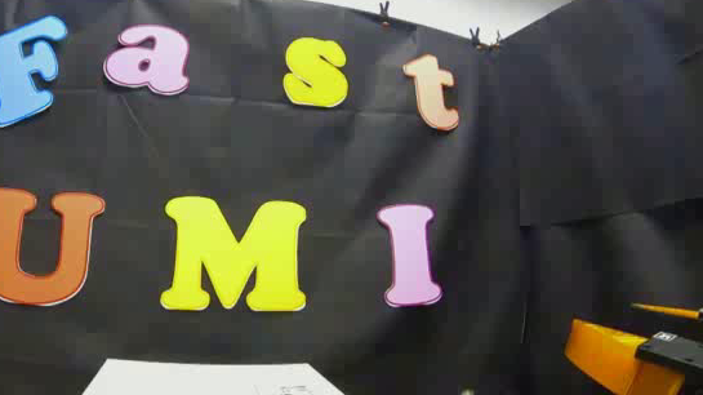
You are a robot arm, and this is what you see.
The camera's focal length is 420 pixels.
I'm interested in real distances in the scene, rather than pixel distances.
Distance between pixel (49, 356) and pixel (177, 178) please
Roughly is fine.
about 0.58 m
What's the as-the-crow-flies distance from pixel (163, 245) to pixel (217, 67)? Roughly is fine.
about 0.57 m
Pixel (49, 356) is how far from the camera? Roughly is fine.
about 0.68 m
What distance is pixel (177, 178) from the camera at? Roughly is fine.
about 0.92 m
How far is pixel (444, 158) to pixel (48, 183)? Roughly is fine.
about 1.09 m
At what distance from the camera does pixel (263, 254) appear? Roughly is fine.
about 0.96 m
